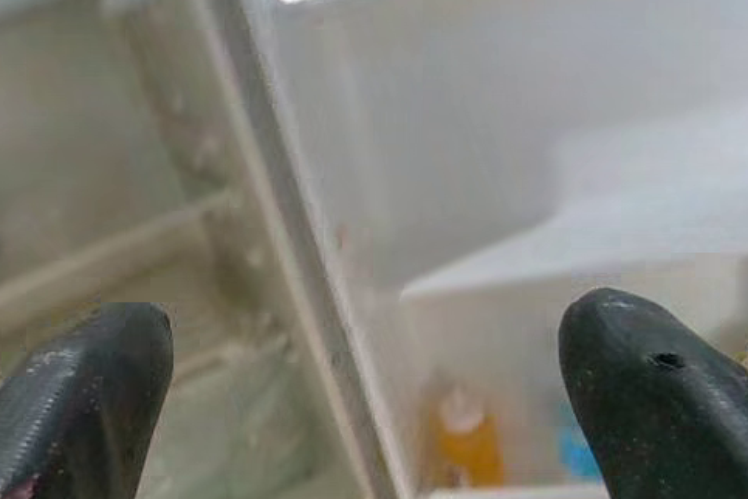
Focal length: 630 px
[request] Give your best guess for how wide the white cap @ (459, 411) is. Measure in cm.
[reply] about 4 centimetres
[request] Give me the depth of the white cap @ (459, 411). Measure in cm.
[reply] about 53 centimetres
